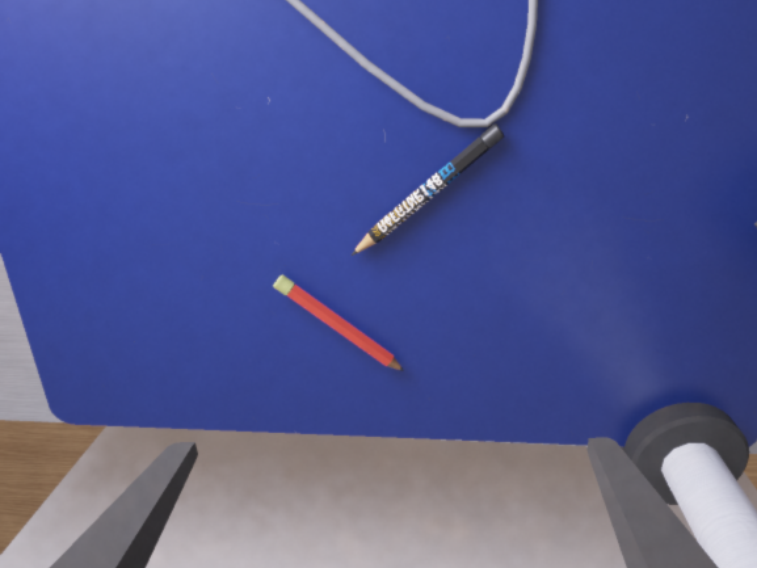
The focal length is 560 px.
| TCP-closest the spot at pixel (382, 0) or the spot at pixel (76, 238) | spot at pixel (382, 0) |
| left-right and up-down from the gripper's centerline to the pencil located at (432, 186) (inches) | right 0.5, up 0.1 |
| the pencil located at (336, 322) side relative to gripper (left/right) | left |
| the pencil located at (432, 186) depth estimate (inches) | 13.8 |
